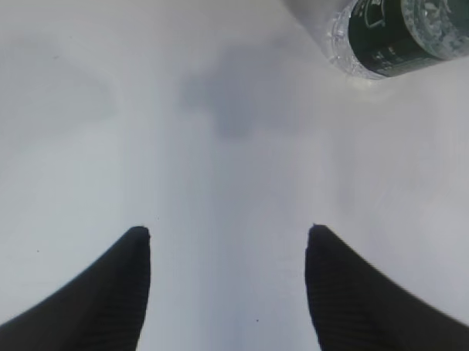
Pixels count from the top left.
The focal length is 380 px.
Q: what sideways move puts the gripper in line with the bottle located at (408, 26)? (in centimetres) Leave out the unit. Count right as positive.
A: 8.7
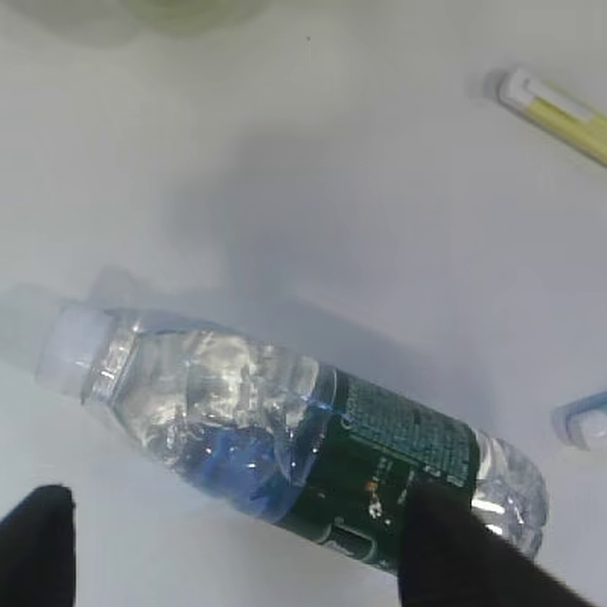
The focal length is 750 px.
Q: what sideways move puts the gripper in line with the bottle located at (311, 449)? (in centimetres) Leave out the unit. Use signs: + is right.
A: 2.5
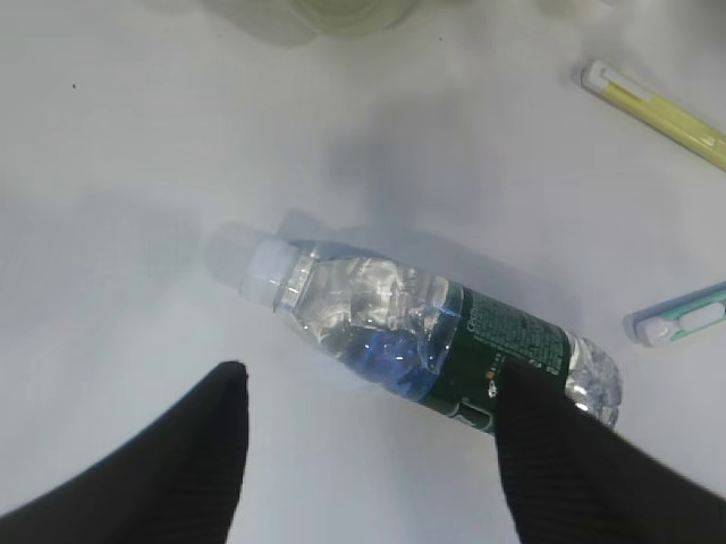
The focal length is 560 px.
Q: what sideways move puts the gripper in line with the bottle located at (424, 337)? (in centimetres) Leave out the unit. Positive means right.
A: 2.4
